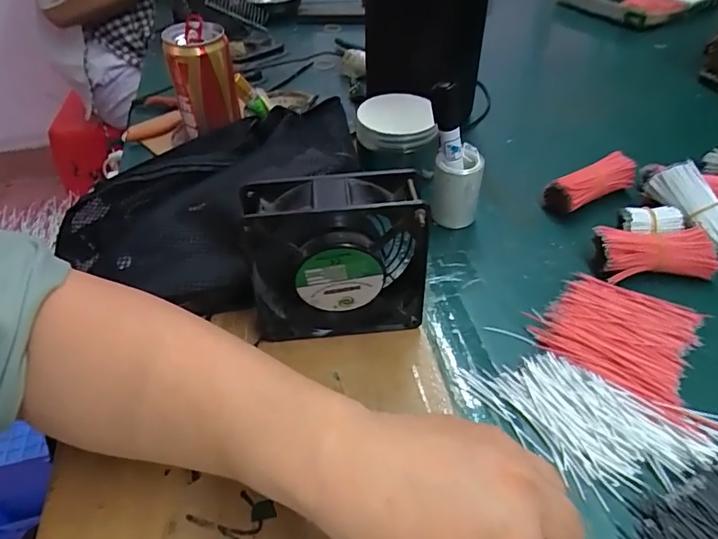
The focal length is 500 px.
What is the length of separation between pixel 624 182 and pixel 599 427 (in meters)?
0.260

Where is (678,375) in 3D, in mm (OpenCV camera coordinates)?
(217, 72, 337)

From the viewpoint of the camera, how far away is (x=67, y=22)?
3.078 ft

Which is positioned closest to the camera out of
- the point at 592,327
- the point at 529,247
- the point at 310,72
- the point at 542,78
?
the point at 592,327

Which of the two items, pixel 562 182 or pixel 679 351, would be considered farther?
pixel 562 182

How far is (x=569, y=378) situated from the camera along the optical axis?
0.343 m

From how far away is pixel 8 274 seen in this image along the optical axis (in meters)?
0.268

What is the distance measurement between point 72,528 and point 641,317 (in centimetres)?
40.2

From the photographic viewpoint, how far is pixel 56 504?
297 millimetres

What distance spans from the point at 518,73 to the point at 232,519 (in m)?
1.003

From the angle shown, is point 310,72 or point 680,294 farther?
point 310,72

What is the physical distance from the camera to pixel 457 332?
0.384 meters

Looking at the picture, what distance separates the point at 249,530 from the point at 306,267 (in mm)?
160

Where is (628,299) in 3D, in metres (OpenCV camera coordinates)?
(0.208, 0.023, 0.384)

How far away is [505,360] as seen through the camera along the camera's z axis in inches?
14.22

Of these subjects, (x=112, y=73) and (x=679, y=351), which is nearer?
(x=679, y=351)

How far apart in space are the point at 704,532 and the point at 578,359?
0.119m

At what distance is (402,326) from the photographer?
381mm

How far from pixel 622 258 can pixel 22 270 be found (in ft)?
1.368

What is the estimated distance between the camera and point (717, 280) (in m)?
0.402

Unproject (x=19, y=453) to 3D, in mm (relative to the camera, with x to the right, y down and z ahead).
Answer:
(-435, 236, 635)

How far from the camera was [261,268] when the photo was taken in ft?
1.141

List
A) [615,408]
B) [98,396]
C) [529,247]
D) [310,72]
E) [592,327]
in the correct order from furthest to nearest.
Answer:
[310,72]
[529,247]
[592,327]
[615,408]
[98,396]
